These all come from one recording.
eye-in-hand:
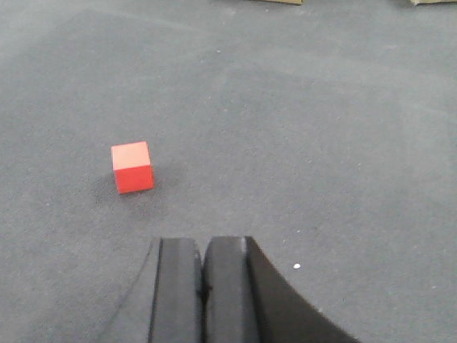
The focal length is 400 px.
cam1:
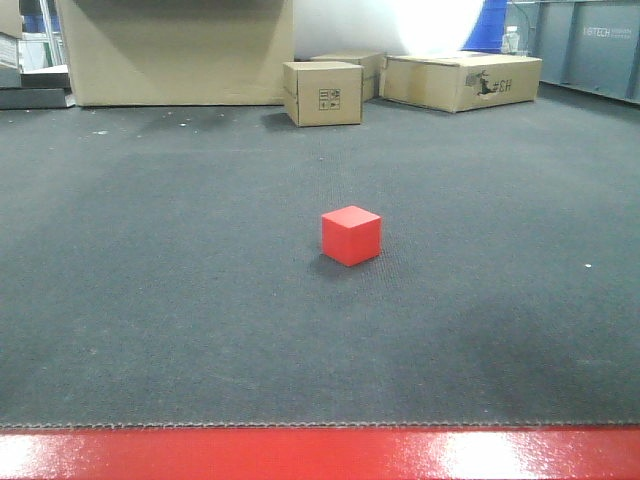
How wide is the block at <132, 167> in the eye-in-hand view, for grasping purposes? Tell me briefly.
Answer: 3.6 centimeters
